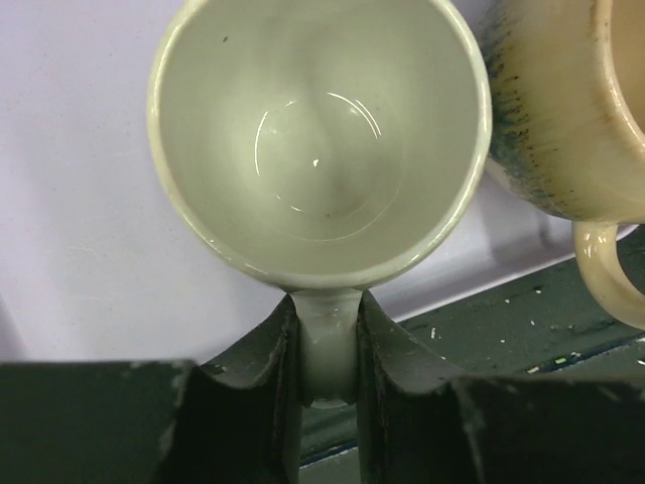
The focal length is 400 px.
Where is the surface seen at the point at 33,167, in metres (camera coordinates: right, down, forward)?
(-0.125, -0.032, 0.165)

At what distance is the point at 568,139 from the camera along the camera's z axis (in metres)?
0.105

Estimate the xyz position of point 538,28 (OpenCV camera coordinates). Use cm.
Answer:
(5.7, -5.8, 10.5)

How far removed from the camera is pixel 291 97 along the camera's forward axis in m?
0.138

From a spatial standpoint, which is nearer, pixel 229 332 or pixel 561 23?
pixel 561 23

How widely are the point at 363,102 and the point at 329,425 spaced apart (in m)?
0.145

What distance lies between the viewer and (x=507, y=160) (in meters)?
0.128

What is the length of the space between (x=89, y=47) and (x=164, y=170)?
0.357ft

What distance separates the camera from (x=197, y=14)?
0.099 metres

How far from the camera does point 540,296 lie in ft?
0.622

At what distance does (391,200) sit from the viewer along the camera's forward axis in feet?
0.447

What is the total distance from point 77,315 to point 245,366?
136mm

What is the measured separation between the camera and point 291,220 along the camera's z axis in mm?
141

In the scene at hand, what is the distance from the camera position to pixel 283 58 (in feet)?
0.418

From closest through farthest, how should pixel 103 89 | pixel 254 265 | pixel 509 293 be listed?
pixel 254 265, pixel 103 89, pixel 509 293

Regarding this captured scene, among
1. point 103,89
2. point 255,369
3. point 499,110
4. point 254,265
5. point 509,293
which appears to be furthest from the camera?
point 509,293

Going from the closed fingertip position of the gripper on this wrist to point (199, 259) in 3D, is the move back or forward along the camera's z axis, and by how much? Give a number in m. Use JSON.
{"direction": "forward", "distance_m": 0.026}

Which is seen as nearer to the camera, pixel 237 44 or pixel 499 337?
pixel 237 44

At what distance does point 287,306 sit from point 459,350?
107 mm

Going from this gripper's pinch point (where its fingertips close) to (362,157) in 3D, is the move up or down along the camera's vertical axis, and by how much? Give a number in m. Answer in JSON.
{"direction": "up", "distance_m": 0.050}

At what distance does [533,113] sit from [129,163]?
155 mm

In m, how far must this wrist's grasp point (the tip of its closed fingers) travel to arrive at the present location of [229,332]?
0.059

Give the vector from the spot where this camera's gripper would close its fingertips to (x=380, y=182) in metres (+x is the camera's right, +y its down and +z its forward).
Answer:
(0.018, -0.041, -0.007)

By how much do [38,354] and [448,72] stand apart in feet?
0.652

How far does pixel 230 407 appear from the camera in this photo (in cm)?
4.0

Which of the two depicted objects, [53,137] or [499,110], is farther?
[53,137]

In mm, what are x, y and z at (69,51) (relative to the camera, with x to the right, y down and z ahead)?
(-107, -79, 162)
